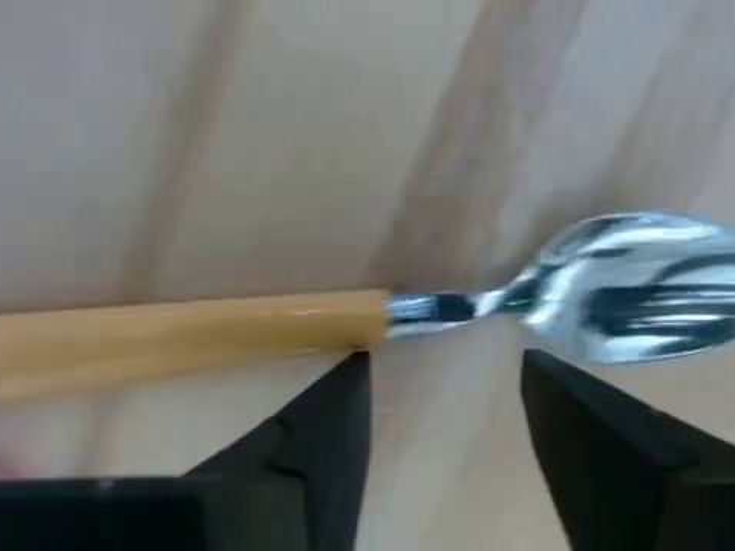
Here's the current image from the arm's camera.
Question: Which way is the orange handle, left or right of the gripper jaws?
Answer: Going by the photo, left.

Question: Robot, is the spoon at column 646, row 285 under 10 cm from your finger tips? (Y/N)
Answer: Y

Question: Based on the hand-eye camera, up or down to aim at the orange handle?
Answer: Go up to aim at the orange handle.

